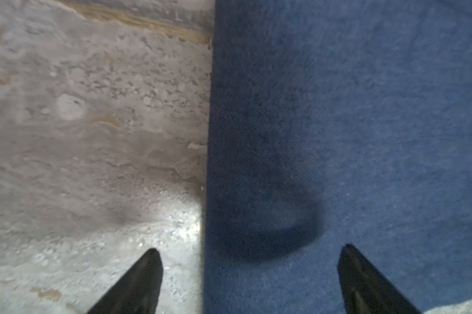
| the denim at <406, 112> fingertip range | 9.1 cm |
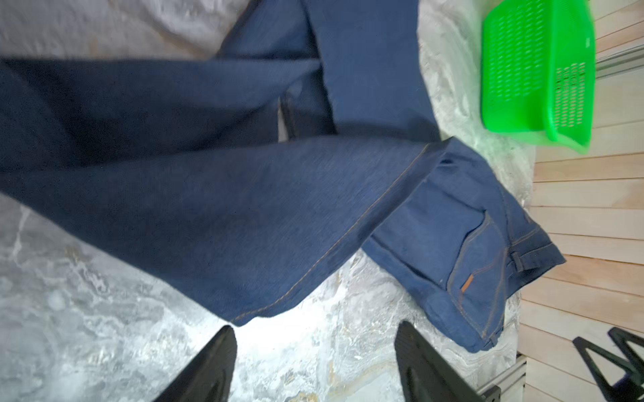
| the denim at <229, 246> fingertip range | 7.9 cm |
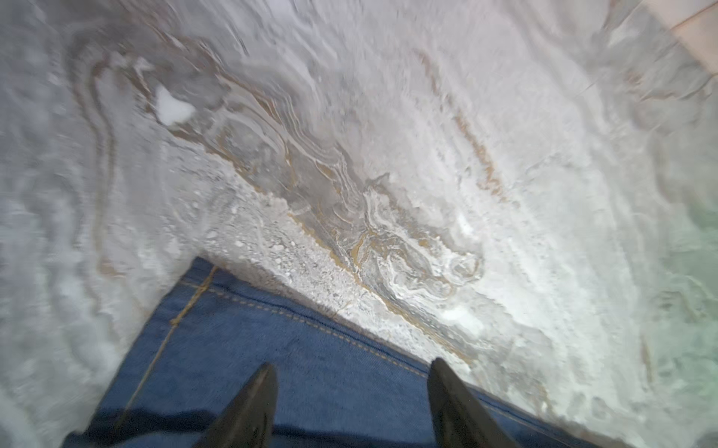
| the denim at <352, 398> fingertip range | 8.5 cm |
